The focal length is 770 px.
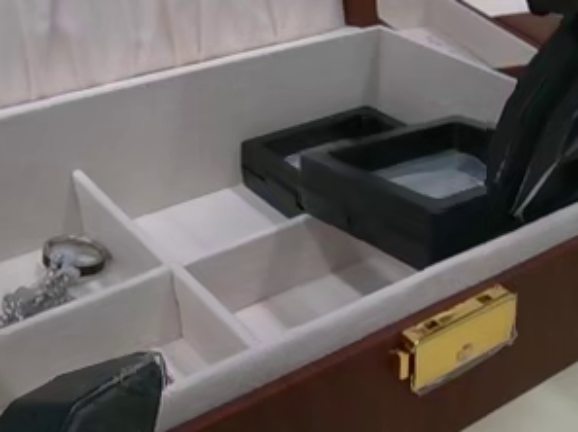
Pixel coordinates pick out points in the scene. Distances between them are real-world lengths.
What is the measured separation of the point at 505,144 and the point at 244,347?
0.09m

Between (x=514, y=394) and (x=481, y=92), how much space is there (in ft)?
0.44

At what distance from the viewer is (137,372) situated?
0.09m

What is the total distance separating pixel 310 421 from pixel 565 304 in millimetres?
91

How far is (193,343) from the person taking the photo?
9.62 inches

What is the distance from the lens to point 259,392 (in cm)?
16.6

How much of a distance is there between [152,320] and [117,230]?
0.141 feet

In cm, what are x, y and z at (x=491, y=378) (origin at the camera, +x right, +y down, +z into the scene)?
(5.8, 4.6, 21.3)

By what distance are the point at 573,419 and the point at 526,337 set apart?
0.096ft

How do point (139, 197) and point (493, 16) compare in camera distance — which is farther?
point (493, 16)

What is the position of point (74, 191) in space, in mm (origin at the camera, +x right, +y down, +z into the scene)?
(-80, -8, 302)

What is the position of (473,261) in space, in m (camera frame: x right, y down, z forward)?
(0.047, 0.012, 0.192)

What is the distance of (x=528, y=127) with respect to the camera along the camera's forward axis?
215mm

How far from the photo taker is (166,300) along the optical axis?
24.7cm

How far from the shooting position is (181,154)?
0.32m

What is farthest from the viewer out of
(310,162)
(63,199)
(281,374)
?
(63,199)

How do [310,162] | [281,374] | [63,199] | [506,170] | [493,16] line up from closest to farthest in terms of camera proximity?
[281,374] < [506,170] < [310,162] < [63,199] < [493,16]

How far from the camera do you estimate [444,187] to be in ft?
0.80

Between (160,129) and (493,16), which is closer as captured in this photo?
(160,129)

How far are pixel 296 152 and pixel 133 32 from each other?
8.2 cm

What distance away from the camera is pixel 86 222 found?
300 millimetres

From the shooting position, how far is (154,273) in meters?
0.24
